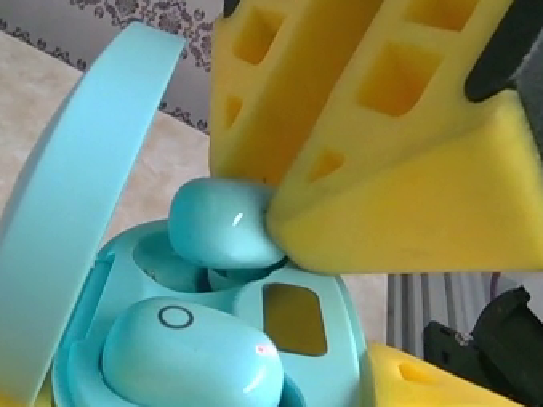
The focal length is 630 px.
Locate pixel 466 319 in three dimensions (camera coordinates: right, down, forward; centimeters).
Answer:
(20.2, 12.0, 69.1)

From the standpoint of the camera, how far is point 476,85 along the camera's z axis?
7.5cm

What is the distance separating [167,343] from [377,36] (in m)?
0.05

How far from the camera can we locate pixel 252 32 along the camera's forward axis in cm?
11.5

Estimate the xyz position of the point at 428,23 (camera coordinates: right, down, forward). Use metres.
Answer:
(0.022, -0.025, 0.089)

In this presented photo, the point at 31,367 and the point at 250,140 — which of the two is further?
the point at 250,140

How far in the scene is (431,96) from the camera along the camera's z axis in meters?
0.08

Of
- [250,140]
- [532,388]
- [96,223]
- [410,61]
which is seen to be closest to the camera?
[96,223]

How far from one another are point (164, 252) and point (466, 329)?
628 millimetres

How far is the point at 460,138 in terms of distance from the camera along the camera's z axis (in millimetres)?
76

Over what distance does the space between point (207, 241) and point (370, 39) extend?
37 millimetres

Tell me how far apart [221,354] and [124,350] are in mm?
11

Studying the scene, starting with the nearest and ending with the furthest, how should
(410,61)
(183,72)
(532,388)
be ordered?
(410,61), (532,388), (183,72)

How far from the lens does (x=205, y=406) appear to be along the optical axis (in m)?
0.07

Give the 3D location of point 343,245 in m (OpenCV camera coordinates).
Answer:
(0.010, 0.006, 0.094)

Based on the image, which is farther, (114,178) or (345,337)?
(345,337)

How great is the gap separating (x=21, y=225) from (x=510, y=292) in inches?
18.98

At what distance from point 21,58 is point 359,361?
2.277 feet

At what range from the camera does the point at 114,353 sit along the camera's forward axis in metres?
0.07

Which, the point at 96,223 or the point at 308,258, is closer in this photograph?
the point at 96,223

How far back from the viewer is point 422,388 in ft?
0.26

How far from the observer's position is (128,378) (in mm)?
70

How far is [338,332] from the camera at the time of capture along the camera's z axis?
0.288 feet
